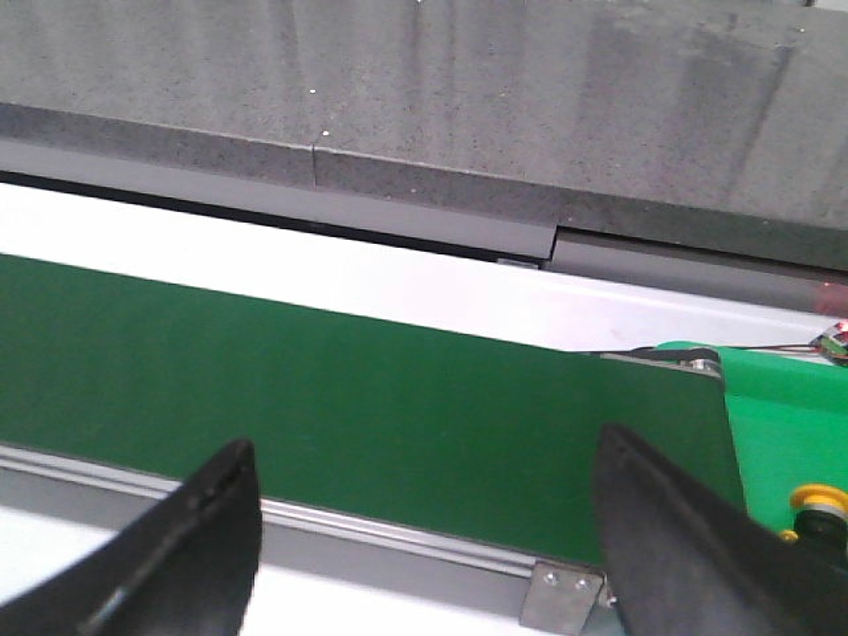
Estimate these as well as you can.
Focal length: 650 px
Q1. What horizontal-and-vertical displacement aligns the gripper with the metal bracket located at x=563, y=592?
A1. right by 69 millimeters / down by 186 millimeters

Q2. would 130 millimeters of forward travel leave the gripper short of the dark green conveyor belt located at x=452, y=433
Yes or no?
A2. yes

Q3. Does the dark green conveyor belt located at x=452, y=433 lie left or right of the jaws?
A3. right

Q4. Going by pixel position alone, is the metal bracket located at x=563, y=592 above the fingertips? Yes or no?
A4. no

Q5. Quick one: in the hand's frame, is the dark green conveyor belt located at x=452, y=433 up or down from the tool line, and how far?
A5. down by 134 millimeters

